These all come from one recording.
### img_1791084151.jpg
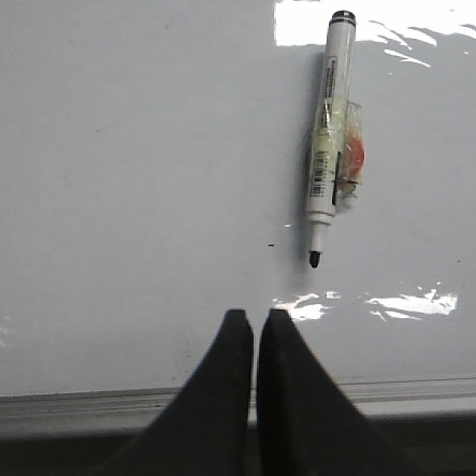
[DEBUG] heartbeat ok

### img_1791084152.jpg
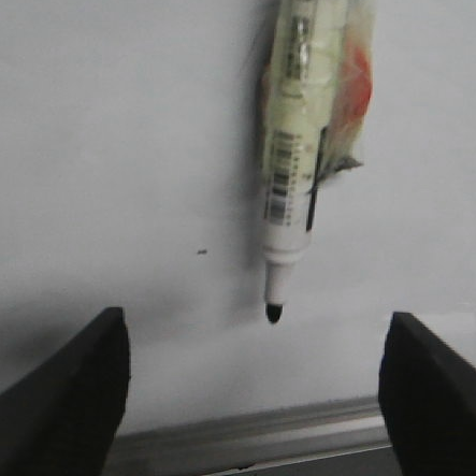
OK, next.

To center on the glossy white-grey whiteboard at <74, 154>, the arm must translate left.
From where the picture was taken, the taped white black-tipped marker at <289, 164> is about 129 millimeters away.
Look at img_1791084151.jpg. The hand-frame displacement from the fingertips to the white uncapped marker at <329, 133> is 38 millimeters to the right, 9 millimeters up and 160 millimeters forward.
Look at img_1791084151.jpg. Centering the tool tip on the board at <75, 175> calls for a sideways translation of 92 millimeters to the left.
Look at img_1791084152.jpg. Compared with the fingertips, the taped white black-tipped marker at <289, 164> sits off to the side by 9 millimeters to the right.
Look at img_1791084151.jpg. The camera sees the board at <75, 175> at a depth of 277 millimeters.
